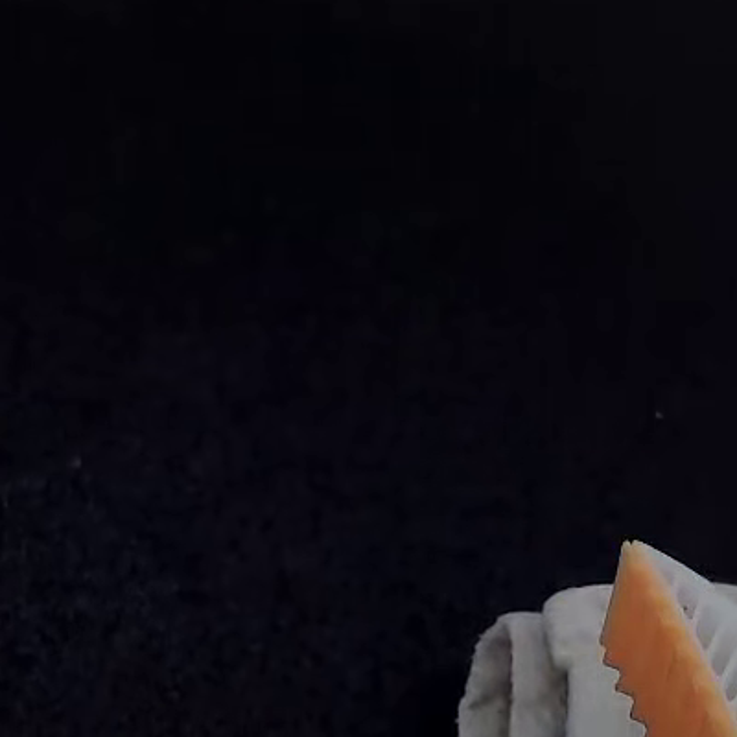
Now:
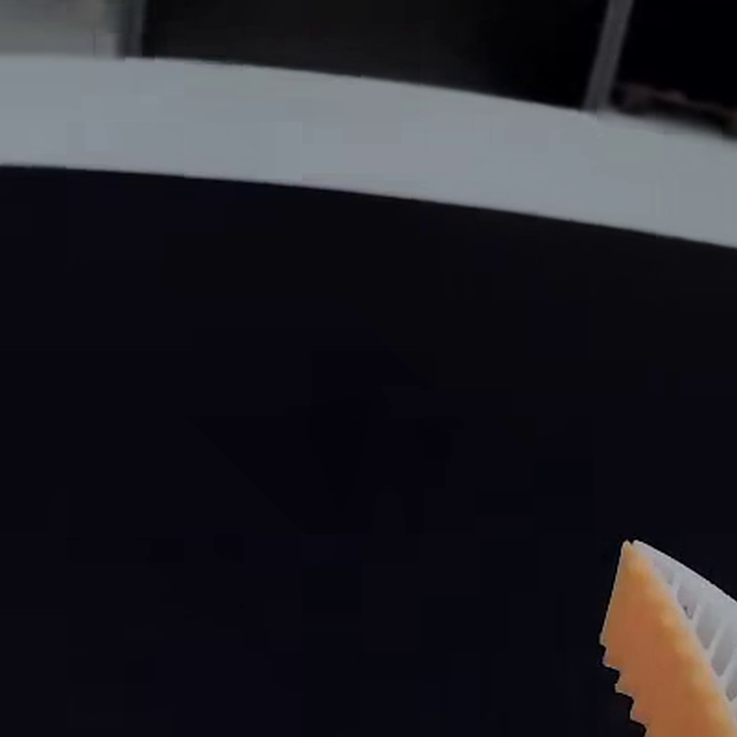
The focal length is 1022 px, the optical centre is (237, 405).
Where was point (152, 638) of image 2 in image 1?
[344, 76]
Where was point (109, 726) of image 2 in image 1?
[290, 153]
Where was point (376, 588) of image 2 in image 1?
[593, 84]
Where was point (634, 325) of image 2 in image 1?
out of view
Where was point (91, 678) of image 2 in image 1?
[270, 104]
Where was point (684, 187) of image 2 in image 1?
out of view
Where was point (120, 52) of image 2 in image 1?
out of view
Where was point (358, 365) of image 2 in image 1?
out of view
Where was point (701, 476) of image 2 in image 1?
out of view
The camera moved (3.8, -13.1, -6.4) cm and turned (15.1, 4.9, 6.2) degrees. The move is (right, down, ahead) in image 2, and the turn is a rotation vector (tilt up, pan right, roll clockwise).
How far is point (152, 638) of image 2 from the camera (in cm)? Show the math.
Match in image 1: (344, 76)
Lens distortion: too large to triangulate
Depth ≈ 44.8 cm
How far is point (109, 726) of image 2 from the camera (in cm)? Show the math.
Match in image 1: (290, 153)
Lens distortion: too large to triangulate
Depth ≈ 41.0 cm
